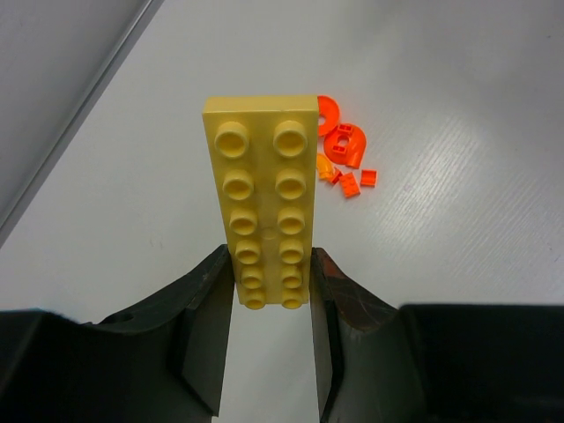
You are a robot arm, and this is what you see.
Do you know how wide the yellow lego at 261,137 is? Close to 3.1 centimeters.
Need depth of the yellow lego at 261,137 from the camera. About 9.8 centimeters from the camera.
